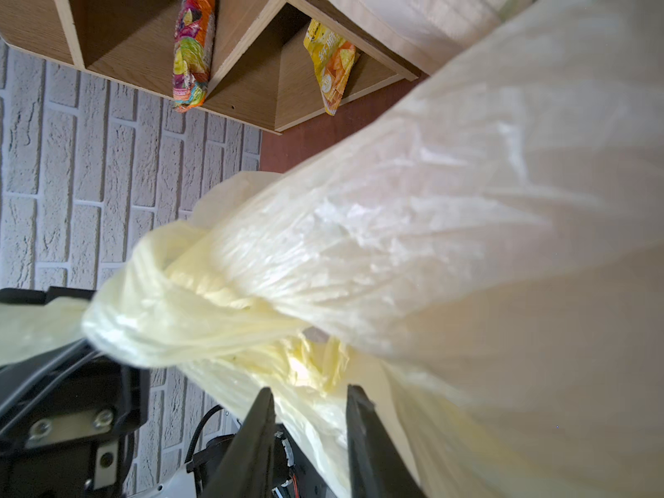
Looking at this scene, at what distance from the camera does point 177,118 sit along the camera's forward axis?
0.587 m

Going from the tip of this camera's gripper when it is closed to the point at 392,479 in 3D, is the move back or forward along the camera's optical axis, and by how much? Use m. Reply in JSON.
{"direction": "back", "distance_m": 0.035}

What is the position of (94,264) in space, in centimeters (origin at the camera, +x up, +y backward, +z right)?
(-2.9, -51.7, -46.9)

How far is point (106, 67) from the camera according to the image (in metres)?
0.366

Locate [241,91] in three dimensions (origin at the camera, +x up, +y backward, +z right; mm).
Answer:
(267, -489, -165)

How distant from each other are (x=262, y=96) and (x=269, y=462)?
555 millimetres

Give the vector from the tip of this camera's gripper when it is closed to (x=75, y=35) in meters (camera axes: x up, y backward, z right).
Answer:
(0.267, -0.183, -0.271)

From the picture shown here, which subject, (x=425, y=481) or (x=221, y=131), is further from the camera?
(x=221, y=131)

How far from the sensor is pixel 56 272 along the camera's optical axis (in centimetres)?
48.0

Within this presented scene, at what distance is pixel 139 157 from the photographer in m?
0.548

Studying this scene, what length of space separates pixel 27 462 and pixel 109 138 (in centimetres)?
59.1

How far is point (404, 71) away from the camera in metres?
0.302

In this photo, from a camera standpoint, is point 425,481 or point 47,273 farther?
point 47,273

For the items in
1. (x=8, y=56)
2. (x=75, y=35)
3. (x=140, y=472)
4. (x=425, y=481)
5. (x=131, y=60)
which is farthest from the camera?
(x=140, y=472)

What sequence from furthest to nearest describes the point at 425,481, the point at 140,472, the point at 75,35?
the point at 140,472, the point at 75,35, the point at 425,481

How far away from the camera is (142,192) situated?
1.828 feet

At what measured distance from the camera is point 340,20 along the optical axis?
23.2cm

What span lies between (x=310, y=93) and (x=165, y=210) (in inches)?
15.44

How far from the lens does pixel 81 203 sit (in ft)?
1.625

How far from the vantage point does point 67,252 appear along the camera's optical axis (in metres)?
0.488

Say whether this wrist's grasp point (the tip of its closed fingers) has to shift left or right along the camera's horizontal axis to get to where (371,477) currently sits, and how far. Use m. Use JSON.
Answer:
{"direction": "right", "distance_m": 0.017}

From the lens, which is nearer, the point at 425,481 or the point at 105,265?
the point at 425,481

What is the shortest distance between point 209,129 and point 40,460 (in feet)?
2.139

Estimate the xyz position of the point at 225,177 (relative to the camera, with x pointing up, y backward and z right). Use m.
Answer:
(0.165, -0.666, -0.263)

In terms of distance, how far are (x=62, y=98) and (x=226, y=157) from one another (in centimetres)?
30.7

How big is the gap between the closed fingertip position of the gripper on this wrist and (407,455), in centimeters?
4.7

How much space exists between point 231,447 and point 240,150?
27.81 inches
